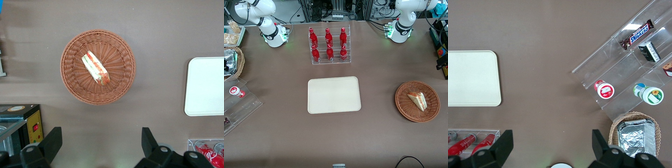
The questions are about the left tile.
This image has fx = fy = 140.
### Is the basket @ (120, 82) positioned to the left or right of the gripper in this frame?
Right

### Relative to the gripper, how far over to the left or right is the sandwich @ (95, 68)? Round it.
Left by 2in

### How far forward until the jaws are level with the basket @ (120, 82)? Round it.
16in

### Which direction, up or down in its own view, must the hand go to point right at the sandwich @ (95, 68)?
Up

### How far away along the pointing direction is the sandwich @ (95, 68) from the gripper fingertips? Round it.
13in

